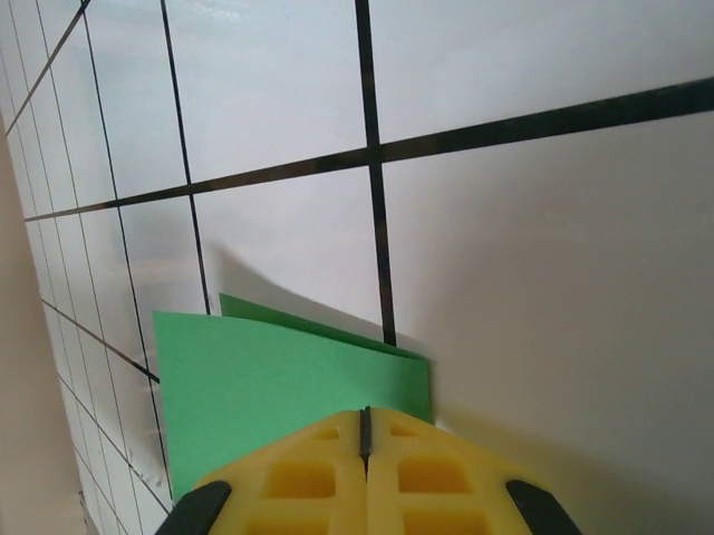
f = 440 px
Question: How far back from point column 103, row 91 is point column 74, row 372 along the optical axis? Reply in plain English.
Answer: About 24.5 centimetres further away.

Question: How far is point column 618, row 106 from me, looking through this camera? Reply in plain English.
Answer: It's roughly 6.1 centimetres from the lens.

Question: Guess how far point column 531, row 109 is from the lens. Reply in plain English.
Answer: 7.0 centimetres or so.

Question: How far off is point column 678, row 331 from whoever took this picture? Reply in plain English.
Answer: That's 6.1 centimetres.

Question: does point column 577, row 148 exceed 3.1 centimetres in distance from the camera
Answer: Yes.

